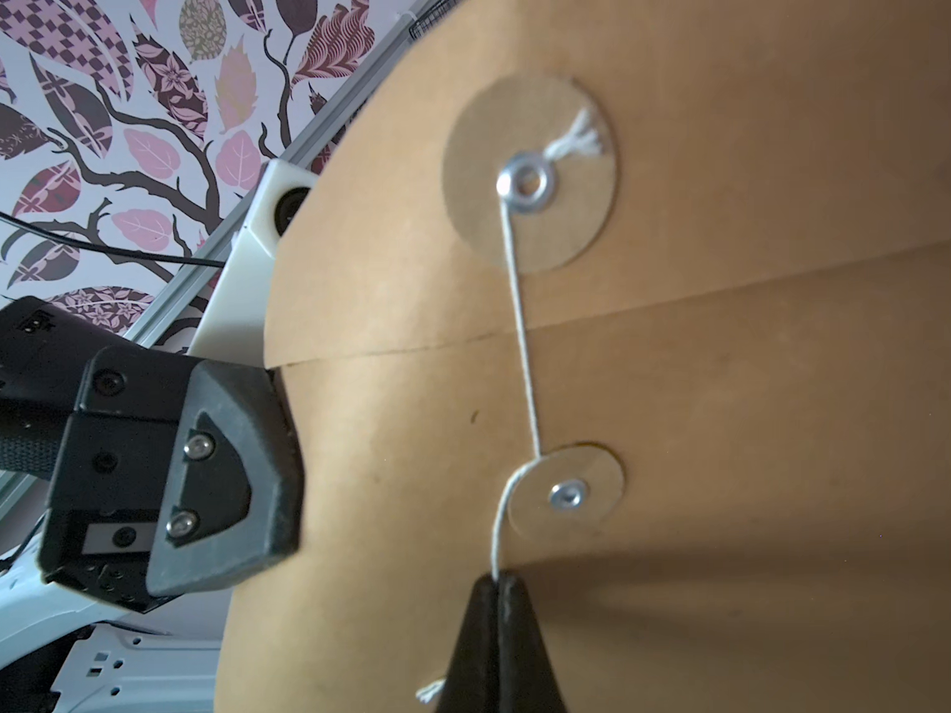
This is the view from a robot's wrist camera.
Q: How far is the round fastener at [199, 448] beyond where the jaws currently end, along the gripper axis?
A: 2.4 centimeters
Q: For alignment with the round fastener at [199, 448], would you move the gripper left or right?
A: left
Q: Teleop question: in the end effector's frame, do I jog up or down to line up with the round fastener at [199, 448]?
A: up
